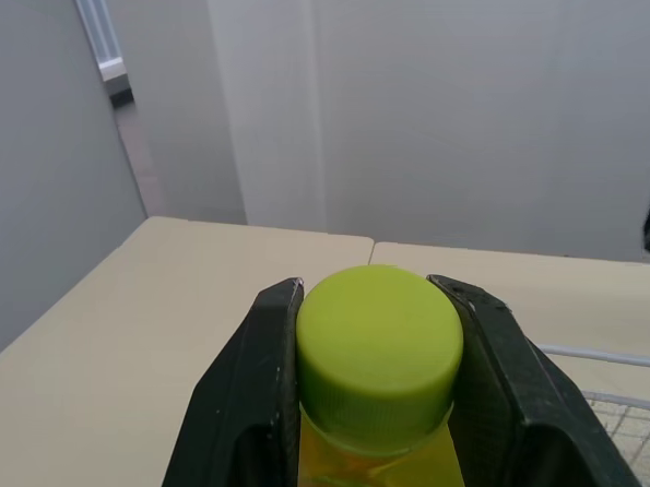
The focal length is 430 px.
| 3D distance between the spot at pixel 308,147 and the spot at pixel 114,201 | 17.8 inches. |
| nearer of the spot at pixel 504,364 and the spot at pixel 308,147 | The spot at pixel 504,364. |
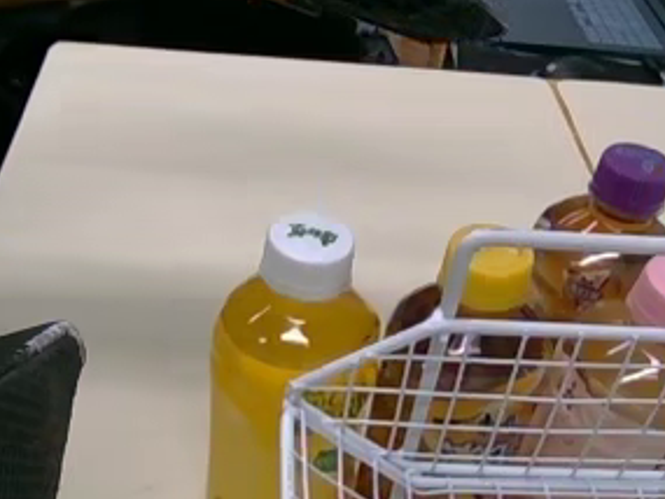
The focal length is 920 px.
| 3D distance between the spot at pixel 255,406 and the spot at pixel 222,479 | 2.0 inches. |
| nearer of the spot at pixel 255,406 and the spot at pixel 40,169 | The spot at pixel 255,406. |
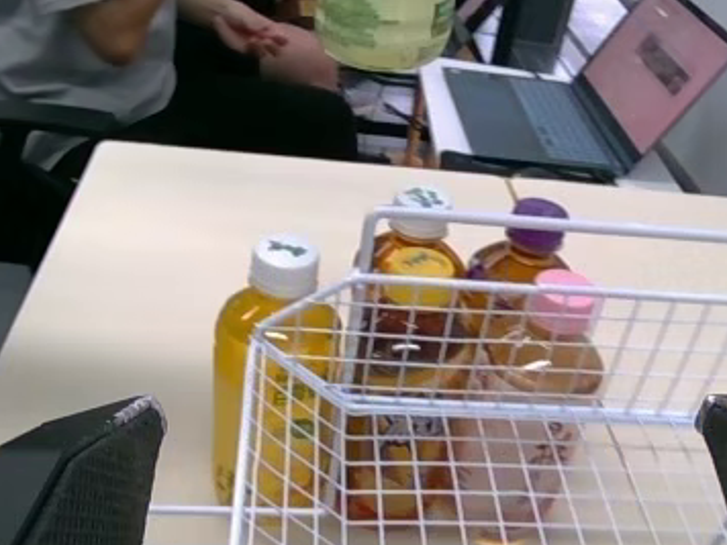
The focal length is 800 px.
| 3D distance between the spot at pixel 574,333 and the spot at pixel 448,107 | 36.7 inches. |
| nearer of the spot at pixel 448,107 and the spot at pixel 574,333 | The spot at pixel 574,333. |
